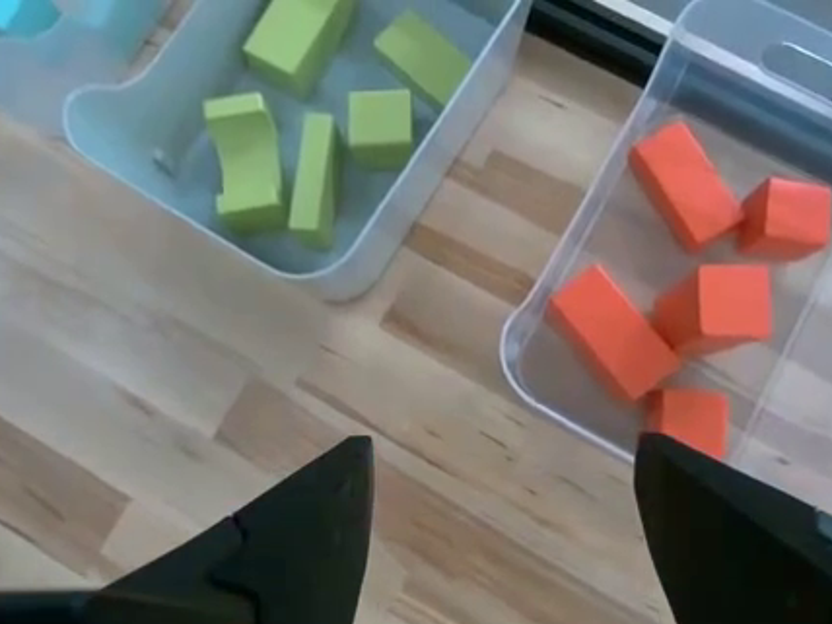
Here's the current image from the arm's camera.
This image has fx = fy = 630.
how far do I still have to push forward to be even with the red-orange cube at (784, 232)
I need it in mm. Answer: I'd say 202 mm.
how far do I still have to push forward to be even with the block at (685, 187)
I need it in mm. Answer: I'd say 227 mm.
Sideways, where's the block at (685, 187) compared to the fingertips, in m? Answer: Best guess: 0.105 m to the right.
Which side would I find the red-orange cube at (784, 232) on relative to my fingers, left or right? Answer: Right, as far as I can tell.
